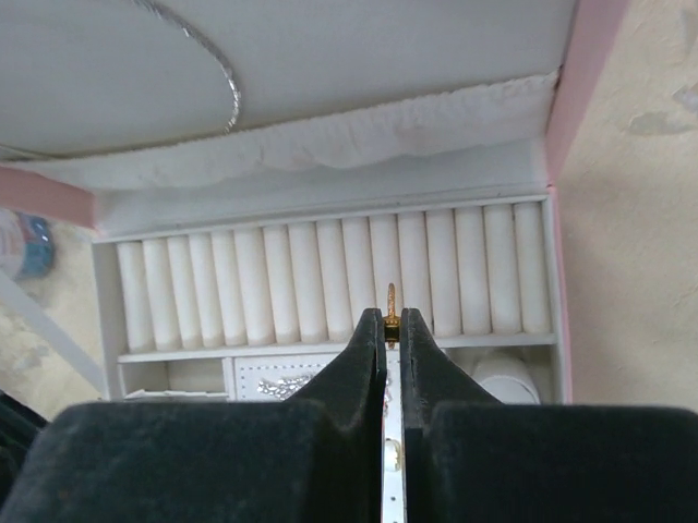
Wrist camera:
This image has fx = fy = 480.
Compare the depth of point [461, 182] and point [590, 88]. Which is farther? point [461, 182]
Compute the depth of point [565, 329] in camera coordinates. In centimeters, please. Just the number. 19.1
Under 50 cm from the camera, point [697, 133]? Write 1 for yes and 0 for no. 1
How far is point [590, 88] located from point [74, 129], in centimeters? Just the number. 17.3
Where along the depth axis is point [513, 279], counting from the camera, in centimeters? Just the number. 20.8
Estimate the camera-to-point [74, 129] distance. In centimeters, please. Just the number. 18.1
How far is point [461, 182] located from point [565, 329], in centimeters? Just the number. 7.7
